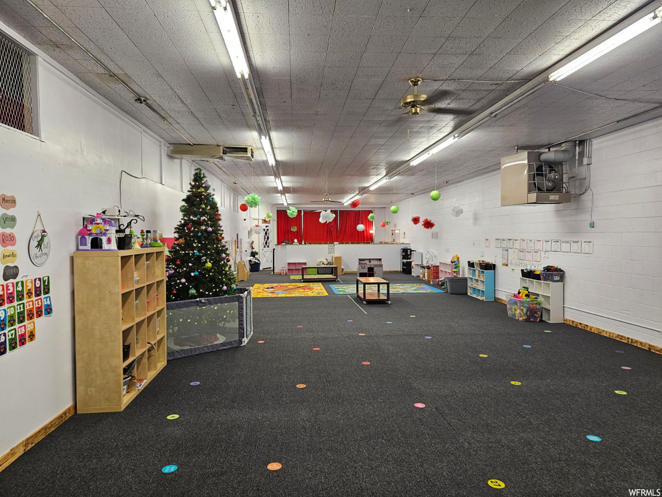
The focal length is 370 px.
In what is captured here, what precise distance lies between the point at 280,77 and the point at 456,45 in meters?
1.72

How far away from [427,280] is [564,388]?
9.23 meters

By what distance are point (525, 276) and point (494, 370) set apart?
145 inches

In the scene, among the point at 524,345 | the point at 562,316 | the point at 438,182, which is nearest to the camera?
the point at 524,345

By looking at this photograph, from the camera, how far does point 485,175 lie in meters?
9.45

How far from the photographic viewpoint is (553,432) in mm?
3002

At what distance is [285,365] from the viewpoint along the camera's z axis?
459cm

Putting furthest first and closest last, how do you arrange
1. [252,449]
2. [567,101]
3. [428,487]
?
[567,101], [252,449], [428,487]

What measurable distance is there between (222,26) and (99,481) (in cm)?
324

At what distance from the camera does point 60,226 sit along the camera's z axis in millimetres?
3312

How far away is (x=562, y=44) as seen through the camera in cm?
316

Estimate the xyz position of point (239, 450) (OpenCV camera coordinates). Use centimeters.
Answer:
(-69, 153, 278)

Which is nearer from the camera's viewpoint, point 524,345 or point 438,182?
point 524,345

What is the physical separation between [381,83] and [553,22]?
1613mm

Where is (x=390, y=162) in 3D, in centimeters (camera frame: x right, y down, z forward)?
(134, -193, 818)

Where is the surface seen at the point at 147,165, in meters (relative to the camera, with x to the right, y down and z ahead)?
(-2.77, -1.24, 5.52)

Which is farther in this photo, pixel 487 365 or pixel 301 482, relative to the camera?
pixel 487 365

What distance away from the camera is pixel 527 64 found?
3531mm

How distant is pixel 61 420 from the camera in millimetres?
3246

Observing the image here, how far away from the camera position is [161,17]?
8.88ft

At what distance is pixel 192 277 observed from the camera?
518 cm

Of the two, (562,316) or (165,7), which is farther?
(562,316)

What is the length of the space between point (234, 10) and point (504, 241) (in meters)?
7.98
